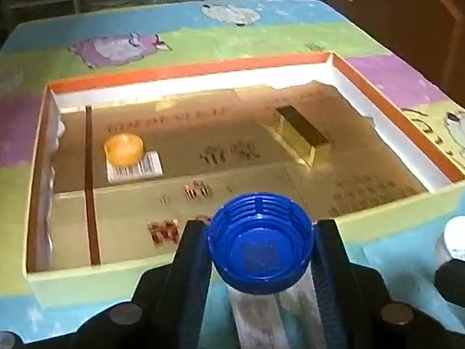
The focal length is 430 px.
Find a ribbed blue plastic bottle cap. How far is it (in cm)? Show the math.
Position in the image: (261, 237)
Edges: (260, 192), (260, 293)
Size in pixels = 293 - 192 = 101 px
True size ≈ 3.0 cm
Depth = focal length × true size / size in pixels = 430 × 3.0 / 101 = 12.8 cm
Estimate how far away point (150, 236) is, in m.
0.262
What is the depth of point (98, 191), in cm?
28.6
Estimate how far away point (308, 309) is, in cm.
22.7
